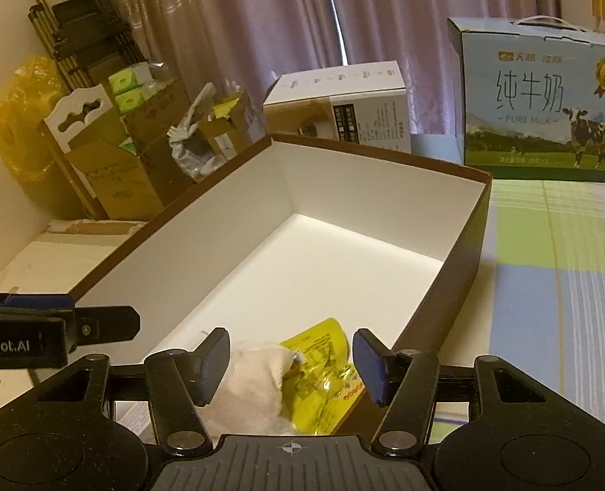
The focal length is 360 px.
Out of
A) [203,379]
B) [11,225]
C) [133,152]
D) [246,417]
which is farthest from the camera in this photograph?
[11,225]

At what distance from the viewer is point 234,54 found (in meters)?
1.343

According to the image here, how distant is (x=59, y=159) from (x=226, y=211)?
101.2 centimetres

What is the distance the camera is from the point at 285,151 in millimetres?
382

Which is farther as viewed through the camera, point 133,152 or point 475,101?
point 133,152

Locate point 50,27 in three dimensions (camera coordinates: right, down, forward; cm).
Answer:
(-104.8, -92.8, 103.4)

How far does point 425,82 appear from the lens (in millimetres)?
1202

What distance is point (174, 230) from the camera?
32.1 centimetres

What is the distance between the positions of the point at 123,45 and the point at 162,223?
1624 mm

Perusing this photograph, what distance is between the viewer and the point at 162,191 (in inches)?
40.15

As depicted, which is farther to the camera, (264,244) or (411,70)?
(411,70)

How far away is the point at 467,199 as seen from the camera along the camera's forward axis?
276mm

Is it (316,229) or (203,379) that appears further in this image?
(316,229)

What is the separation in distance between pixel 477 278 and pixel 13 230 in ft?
5.106

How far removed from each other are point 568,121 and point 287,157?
34.8 centimetres

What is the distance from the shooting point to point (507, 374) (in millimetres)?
76

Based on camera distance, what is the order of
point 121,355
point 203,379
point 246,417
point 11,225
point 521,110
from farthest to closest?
point 11,225 > point 521,110 > point 121,355 > point 246,417 > point 203,379

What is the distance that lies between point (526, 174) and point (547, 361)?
263 mm

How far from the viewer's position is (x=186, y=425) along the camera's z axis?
0.061 m

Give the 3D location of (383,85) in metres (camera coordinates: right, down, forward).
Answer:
(0.096, -0.188, 0.388)

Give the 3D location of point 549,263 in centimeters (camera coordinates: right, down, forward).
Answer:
(25.2, 1.7, 30.5)

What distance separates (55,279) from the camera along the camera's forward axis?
3.129 feet

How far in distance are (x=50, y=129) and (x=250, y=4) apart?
87.7 cm
